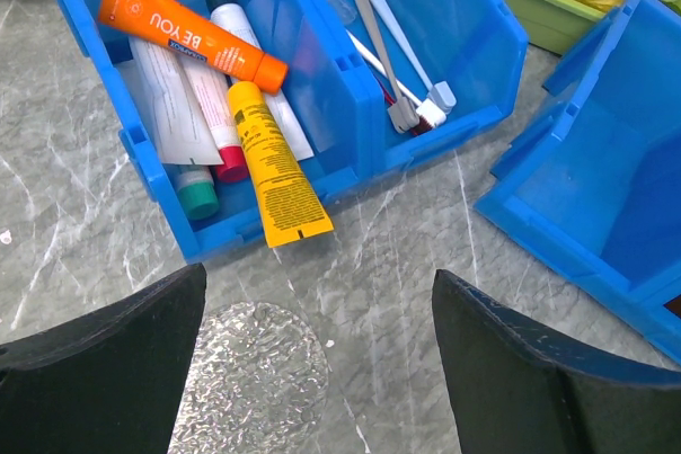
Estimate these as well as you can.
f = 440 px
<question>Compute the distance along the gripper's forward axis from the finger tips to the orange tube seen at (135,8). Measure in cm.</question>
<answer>26 cm</answer>
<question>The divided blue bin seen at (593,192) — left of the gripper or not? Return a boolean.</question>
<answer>false</answer>
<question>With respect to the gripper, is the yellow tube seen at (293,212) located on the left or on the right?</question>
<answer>left</answer>
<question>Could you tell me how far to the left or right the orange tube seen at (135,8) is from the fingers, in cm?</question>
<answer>left: 15 cm</answer>
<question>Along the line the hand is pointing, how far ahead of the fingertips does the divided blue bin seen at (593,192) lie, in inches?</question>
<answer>9 in</answer>
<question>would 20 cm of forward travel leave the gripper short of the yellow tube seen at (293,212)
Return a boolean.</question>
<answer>false</answer>
